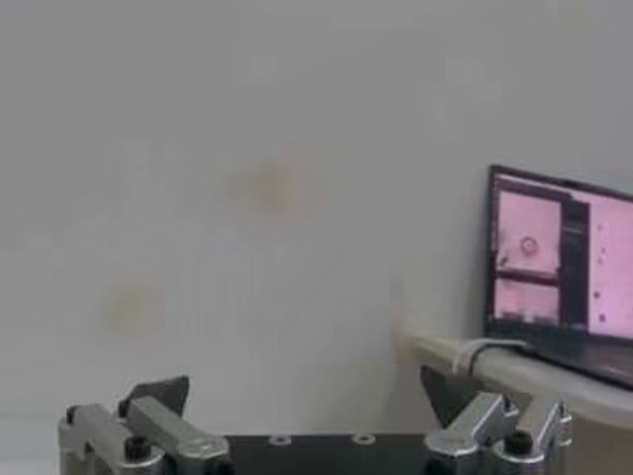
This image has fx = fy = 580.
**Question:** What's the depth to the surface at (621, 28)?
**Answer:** 983 mm

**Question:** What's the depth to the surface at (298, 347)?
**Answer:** 785 mm

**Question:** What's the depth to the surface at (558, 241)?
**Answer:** 900 mm

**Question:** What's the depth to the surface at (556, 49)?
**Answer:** 939 mm

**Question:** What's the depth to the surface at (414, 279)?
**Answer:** 846 mm

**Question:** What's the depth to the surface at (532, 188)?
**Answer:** 904 mm

